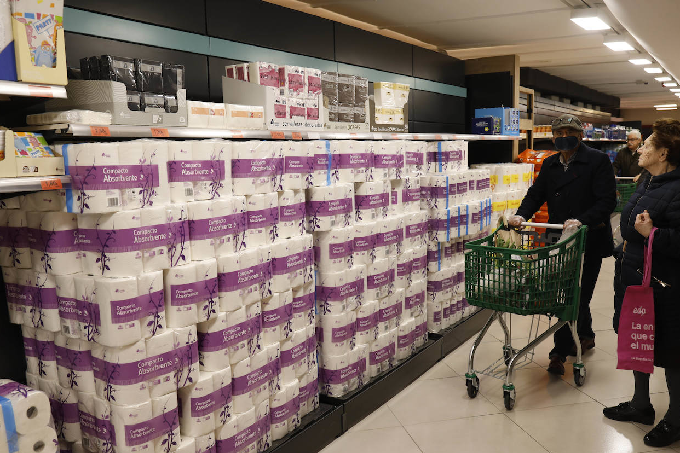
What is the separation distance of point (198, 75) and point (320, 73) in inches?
27.4

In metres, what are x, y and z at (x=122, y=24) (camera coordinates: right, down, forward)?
(-1.07, -0.99, 2.72)

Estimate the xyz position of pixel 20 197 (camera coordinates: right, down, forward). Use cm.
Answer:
(-125, -11, 215)

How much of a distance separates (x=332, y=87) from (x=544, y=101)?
6833 mm

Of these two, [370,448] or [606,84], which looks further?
[606,84]

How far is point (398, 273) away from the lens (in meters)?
3.73

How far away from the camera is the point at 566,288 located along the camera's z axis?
330cm

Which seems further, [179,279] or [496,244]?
[496,244]

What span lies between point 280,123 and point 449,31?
377cm

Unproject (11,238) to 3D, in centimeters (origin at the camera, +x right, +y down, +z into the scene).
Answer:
(-131, 5, 219)

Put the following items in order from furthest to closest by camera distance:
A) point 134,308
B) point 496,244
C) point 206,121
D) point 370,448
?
1. point 496,244
2. point 370,448
3. point 206,121
4. point 134,308

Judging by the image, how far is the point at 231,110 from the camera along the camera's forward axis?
8.61 ft

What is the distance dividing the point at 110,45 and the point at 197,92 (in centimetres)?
58

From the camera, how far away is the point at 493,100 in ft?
21.5

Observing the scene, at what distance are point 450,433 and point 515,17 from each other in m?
4.12

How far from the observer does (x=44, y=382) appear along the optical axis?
2.26 m

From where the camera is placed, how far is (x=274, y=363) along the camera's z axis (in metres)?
2.69

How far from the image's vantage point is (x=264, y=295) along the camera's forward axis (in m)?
2.60

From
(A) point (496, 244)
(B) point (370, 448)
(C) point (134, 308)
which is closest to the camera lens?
(C) point (134, 308)

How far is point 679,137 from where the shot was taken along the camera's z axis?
2.75 metres

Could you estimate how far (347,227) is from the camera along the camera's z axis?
3.14 m

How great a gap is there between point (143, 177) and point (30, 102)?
2.12 feet

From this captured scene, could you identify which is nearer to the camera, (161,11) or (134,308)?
(134,308)
